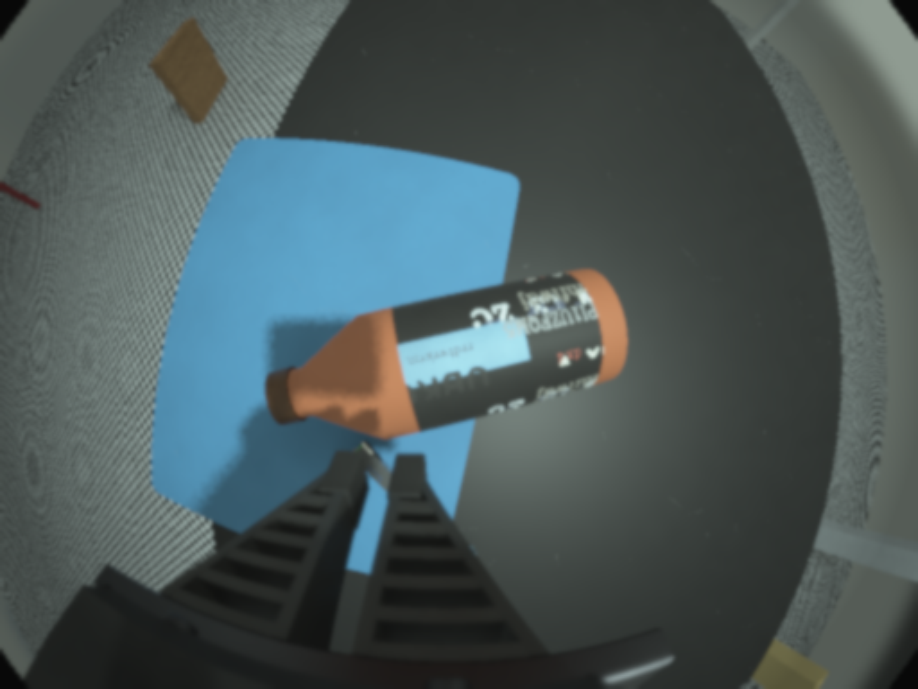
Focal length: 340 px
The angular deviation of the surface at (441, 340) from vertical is 76 degrees.
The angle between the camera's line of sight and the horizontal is 82 degrees.
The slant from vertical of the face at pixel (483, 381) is 66 degrees.
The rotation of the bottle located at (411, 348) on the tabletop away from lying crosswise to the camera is 13 degrees.
